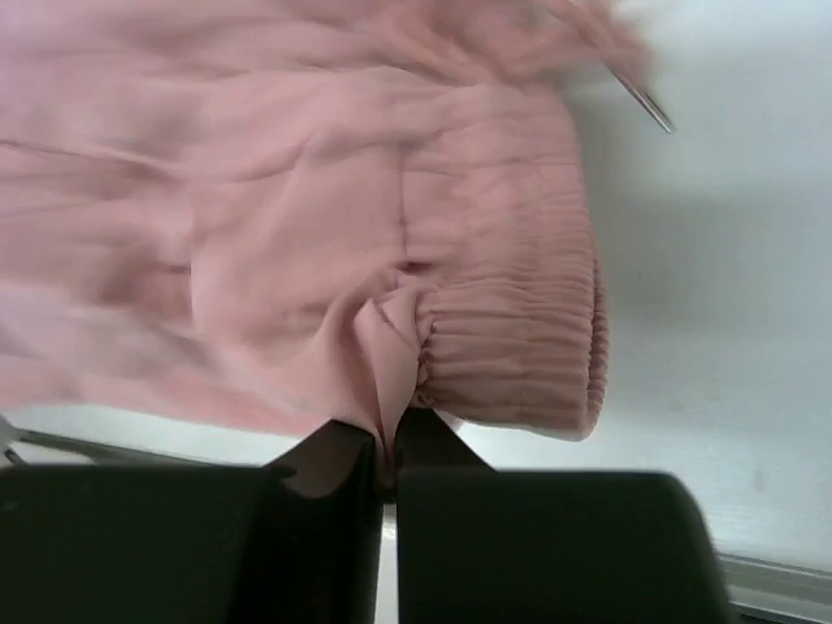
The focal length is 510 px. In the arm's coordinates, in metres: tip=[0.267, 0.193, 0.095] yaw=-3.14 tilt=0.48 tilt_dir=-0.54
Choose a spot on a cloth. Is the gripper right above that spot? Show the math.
Cloth: at (259, 234)
Where the gripper would land: (489, 243)
Error right in the picture ≈ -0.073 m
Error up in the picture ≈ 0.014 m
Picture right, in the arm's axes = (cos(yaw), sin(yaw)) = (cos(-3.14), sin(-3.14)) = (-1.000, -0.002)
Picture up, in the arm's axes = (-sin(yaw), cos(yaw)) = (0.002, -1.000)
Move = error right * picture right + error up * picture up = -0.073 * (-1.000, -0.002) + 0.014 * (0.002, -1.000) = (0.073, -0.014) m
Target = tip + move = (0.267, 0.193) + (0.073, -0.014) = (0.340, 0.179) m
Distance to move = sqrt(0.073^2 + (-0.014)^2) = 0.074 m
Lined up (within 0.02 m)? 0.074 >= 0.02, so no
